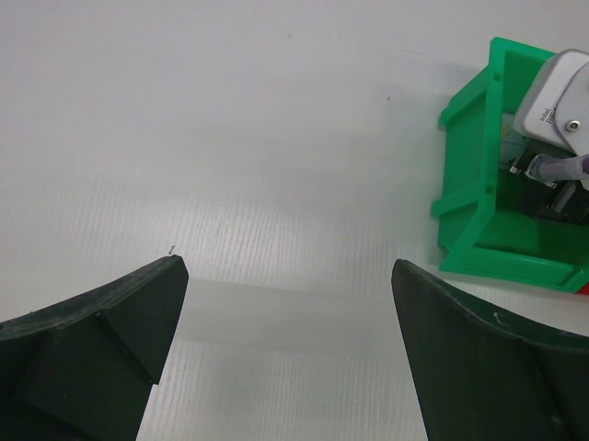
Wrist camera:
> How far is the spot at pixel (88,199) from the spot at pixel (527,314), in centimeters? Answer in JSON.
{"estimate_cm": 39.2}
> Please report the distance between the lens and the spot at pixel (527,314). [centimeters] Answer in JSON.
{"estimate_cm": 31.8}
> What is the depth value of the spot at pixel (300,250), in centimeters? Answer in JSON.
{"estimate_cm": 30.8}
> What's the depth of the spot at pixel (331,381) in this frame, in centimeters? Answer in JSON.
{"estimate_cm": 28.9}
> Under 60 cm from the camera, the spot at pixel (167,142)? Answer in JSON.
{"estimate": true}
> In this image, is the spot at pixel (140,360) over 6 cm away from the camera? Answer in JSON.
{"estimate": true}
